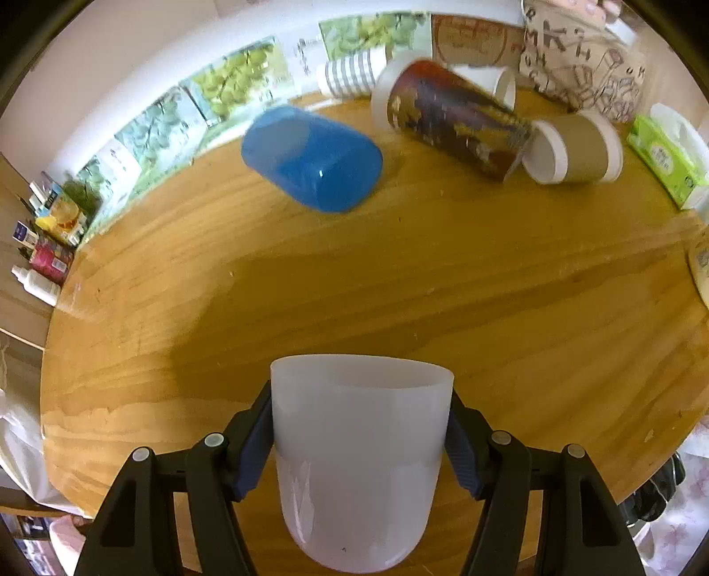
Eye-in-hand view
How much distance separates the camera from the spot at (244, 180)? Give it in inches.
9.2 in

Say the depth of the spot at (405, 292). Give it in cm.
16.5 cm

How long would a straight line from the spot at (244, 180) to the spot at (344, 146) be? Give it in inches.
5.4 in

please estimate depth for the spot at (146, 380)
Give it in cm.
17.5 cm

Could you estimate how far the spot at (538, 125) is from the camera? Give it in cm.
13.6 cm

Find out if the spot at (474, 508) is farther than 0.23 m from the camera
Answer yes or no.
no

